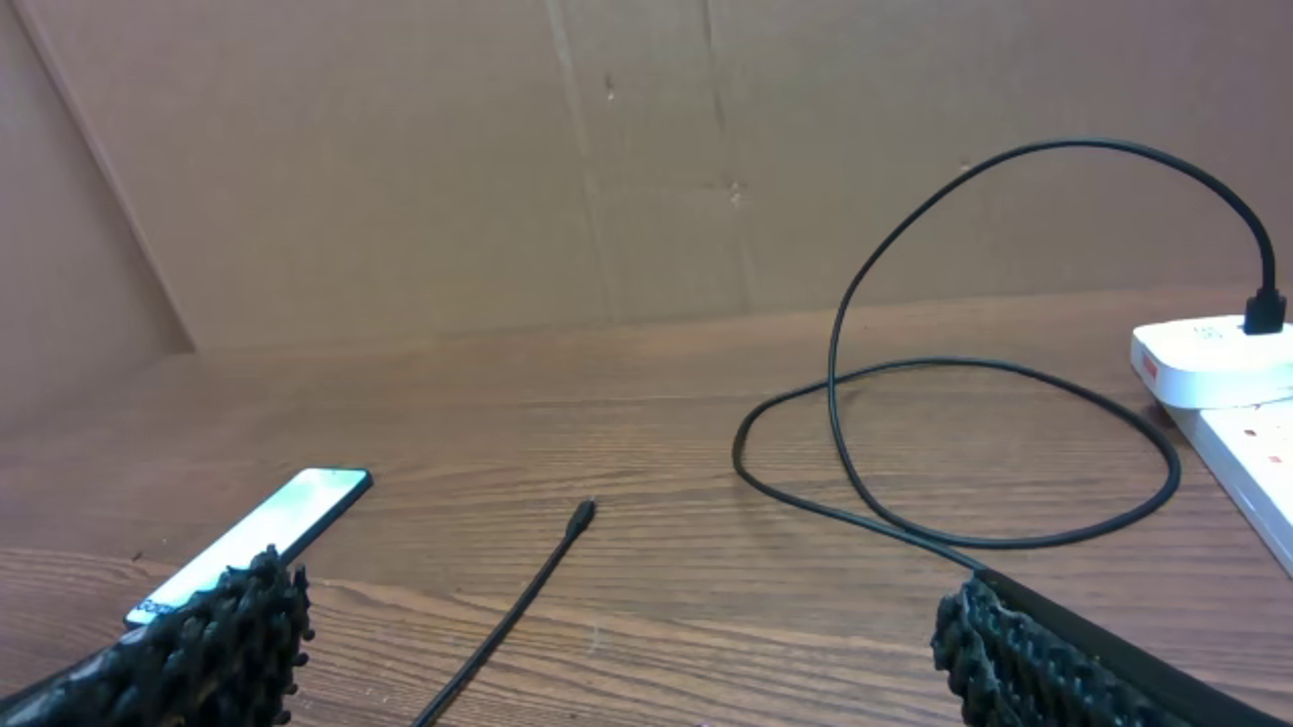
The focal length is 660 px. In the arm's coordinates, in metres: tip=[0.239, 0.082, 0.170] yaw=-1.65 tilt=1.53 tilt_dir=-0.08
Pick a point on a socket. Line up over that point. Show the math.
Socket: at (1233, 394)
Going straight down, the gripper lands: below the image
Offset right in the image ~ 0.276 m
Offset up in the image ~ 0.221 m
Image right, in the arm's axes = (cos(yaw), sin(yaw)) = (cos(-1.65), sin(-1.65)) = (-0.079, -0.997)
Image up, in the arm's axes = (-sin(yaw), cos(yaw)) = (0.997, -0.079)
Move = offset right * image right + offset up * image up = 0.276 * (-0.079, -0.997) + 0.221 * (0.997, -0.079) = (0.199, -0.293) m
Goal = tip + move = (0.239, 0.082) + (0.199, -0.293) = (0.438, -0.211) m
Distance to move = sqrt(0.199**2 + (-0.293)**2) = 0.354 m
Already lined up (within 0.02 m)? 0.354 >= 0.02, so no
